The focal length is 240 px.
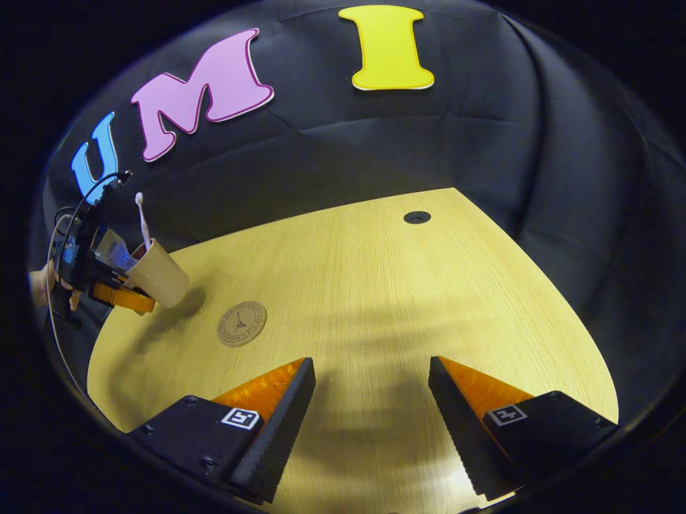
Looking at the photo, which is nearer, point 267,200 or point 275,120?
point 275,120

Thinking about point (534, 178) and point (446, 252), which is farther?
point (534, 178)

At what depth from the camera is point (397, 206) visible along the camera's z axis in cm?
46.6

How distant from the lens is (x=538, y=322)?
0.575 feet

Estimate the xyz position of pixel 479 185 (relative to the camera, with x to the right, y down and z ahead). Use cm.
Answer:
(31.9, -19.7, 45.5)

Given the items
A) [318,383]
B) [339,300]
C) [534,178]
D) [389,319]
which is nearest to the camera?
[318,383]

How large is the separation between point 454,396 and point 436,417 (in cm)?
9.8

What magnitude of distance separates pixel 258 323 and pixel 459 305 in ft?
0.860

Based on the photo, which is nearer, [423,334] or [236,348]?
[423,334]

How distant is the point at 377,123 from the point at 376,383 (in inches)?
18.64

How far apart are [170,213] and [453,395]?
717 millimetres

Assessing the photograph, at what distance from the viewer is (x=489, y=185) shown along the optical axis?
0.445m

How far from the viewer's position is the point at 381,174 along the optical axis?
0.467m

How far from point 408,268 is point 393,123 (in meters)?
0.324

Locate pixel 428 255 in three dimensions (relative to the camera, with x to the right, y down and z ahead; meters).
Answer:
(0.124, -0.002, 0.320)

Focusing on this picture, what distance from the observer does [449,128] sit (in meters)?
0.368

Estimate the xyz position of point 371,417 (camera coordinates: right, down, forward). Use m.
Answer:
(0.022, 0.163, 0.158)

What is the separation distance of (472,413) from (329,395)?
0.522 ft

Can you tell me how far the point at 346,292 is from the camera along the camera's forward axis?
302mm

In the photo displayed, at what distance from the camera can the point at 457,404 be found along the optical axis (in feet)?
0.254

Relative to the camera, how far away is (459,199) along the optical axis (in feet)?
1.425

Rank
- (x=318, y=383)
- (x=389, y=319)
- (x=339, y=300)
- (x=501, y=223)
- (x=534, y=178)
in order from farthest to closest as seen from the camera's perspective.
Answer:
(x=501, y=223), (x=534, y=178), (x=339, y=300), (x=389, y=319), (x=318, y=383)

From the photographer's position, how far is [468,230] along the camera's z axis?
0.344m
